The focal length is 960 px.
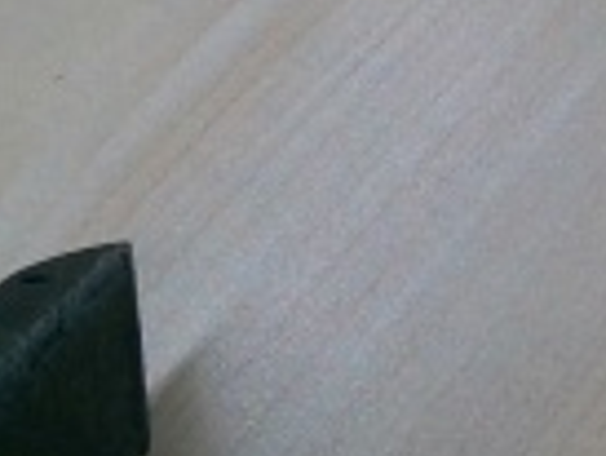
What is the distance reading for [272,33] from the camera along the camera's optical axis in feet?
0.43

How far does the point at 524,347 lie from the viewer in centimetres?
10.6

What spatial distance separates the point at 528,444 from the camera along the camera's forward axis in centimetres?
10.1

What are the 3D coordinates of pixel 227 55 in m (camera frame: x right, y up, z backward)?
(-0.009, 0.023, -0.131)

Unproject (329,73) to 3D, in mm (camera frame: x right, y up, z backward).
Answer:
(4, 20, -128)

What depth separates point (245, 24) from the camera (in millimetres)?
134

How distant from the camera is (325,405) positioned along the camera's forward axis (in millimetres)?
106

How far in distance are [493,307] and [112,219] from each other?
0.155 ft

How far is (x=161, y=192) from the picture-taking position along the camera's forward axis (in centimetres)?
12.2

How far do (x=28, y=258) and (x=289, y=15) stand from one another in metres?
0.05

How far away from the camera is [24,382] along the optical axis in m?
0.07

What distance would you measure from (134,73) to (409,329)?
0.169 ft

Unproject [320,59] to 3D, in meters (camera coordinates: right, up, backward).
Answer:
(0.003, 0.022, -0.129)

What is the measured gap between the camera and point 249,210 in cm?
11.9

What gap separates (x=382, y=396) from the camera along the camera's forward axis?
4.16 inches

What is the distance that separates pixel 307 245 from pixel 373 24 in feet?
0.11
